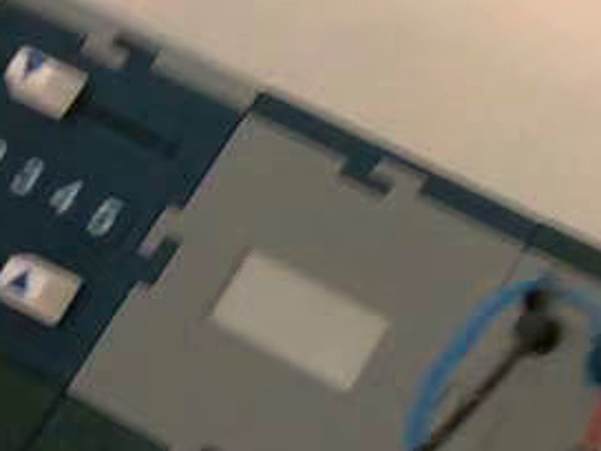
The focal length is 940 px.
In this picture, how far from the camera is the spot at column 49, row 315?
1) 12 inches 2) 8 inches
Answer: 1) 12 inches
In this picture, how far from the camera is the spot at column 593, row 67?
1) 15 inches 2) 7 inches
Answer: 1) 15 inches
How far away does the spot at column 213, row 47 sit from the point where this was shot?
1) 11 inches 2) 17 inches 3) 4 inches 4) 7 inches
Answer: 2) 17 inches
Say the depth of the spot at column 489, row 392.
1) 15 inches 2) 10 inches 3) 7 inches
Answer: 2) 10 inches
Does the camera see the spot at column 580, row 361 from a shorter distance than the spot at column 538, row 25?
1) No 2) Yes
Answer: 2) Yes
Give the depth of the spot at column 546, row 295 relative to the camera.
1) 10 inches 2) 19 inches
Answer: 1) 10 inches
